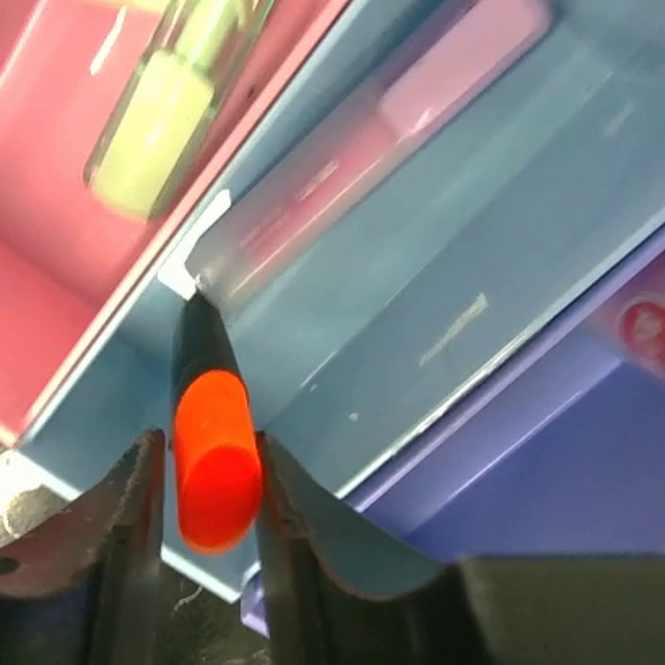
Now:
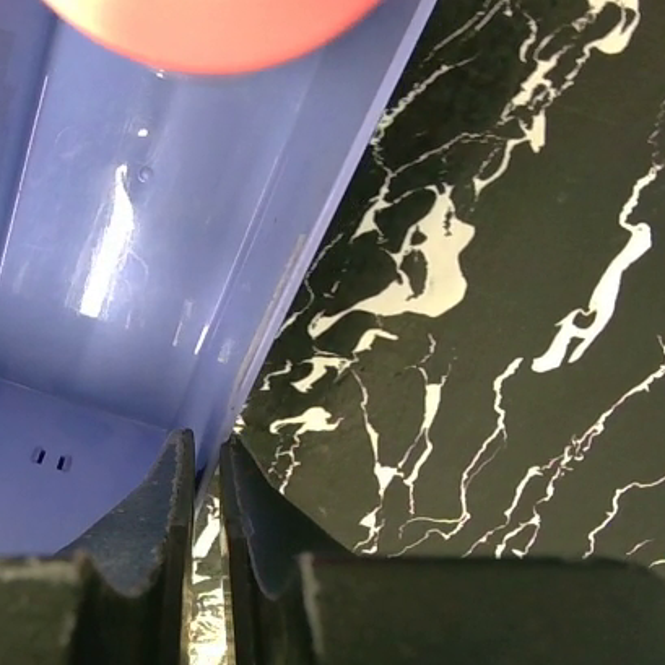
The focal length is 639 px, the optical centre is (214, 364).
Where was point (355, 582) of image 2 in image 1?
on the gripper
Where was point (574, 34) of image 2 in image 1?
out of view
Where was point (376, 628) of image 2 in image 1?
on the gripper
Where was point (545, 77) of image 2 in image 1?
out of view
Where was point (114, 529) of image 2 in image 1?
on the gripper
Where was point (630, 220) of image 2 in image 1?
out of view
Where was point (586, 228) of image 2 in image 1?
out of view
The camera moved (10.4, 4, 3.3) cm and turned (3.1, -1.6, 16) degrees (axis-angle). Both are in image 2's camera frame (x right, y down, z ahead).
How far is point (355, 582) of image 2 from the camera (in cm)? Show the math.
In image 1: it moves with the camera, so can't triangulate
Depth by eye ~ 3.9 cm
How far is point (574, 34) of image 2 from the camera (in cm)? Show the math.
In image 1: out of view, so can't triangulate
Depth by eye ~ 16.5 cm
